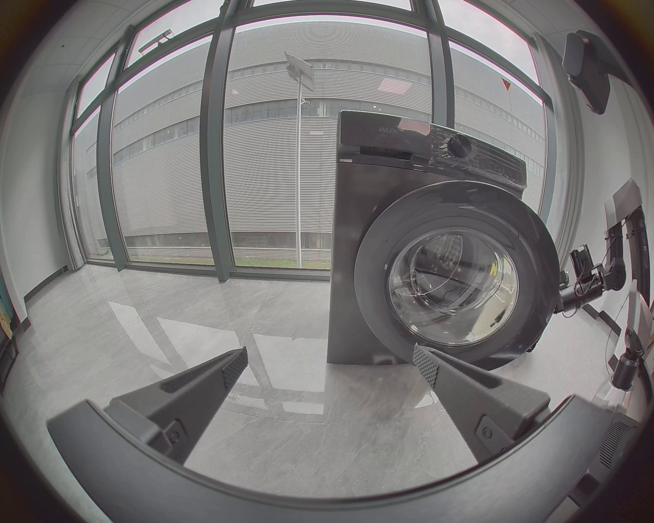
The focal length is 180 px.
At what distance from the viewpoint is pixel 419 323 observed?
1.649 feet

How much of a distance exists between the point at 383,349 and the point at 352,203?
523 mm

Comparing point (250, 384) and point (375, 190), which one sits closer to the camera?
point (375, 190)

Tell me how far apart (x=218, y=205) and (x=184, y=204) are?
0.36 metres

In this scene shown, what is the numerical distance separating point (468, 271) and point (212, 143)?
144.6 cm

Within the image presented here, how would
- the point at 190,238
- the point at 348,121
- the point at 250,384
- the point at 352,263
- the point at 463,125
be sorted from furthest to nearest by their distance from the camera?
the point at 190,238 → the point at 463,125 → the point at 250,384 → the point at 352,263 → the point at 348,121

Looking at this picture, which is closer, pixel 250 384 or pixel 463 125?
pixel 250 384

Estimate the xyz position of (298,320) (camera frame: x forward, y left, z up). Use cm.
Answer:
(89.9, 14.7, -31.2)

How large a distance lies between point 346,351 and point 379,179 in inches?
22.45

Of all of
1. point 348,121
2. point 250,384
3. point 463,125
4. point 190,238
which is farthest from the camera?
point 190,238

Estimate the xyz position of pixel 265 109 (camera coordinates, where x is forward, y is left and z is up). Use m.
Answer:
(0.865, 0.381, 0.955)

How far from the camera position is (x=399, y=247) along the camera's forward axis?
16.61 inches

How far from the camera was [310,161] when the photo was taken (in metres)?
1.00

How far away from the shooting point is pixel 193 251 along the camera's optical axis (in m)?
1.25

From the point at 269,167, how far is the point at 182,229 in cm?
88.8

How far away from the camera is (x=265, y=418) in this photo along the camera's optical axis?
0.44 metres

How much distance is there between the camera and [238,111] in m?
0.86

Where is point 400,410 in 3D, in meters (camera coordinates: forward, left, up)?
(0.473, -0.257, -0.517)

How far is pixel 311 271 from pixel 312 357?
68.7 centimetres

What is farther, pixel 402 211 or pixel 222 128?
pixel 222 128

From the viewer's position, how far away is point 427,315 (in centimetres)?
50.0

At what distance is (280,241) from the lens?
123.1cm

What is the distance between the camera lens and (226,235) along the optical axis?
118.7cm
